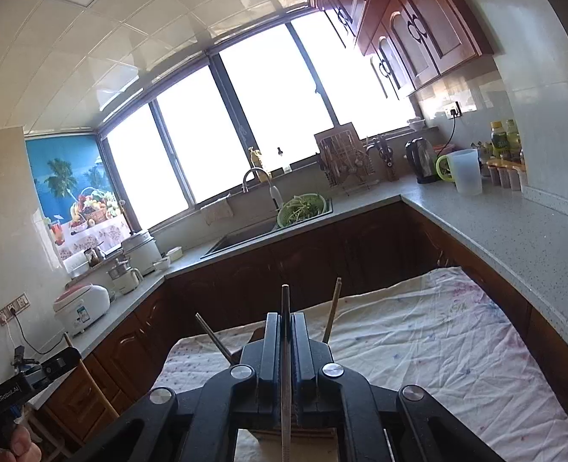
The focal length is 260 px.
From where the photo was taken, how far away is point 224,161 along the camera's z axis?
2020 millimetres

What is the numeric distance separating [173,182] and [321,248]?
1501 mm

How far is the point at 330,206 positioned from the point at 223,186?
1.014 metres

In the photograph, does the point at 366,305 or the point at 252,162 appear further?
the point at 252,162

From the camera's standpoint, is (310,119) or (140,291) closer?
(140,291)

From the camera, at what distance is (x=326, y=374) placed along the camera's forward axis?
0.236 feet

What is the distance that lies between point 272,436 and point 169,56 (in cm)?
231.1

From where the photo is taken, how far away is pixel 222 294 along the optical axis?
146.5 cm

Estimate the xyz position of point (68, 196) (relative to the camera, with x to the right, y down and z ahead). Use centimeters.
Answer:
(-171.0, -31.8, 155.1)

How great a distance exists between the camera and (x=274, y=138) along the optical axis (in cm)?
189.4

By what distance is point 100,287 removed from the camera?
115.5 centimetres

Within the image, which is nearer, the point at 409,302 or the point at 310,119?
the point at 409,302

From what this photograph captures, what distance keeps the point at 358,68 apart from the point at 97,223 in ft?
7.928

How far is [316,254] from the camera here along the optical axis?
1.313 meters

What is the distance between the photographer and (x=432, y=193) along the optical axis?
3.212ft

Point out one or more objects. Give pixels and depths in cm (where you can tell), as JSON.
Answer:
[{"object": "countertop", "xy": [511, 237]}, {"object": "flowered cloth", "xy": [447, 365], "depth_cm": 31.0}, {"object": "thin metal chopstick", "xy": [286, 429]}]

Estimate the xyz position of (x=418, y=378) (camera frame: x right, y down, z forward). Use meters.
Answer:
(0.208, 0.221, 0.317)

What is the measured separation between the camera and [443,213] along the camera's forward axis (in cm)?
73.7
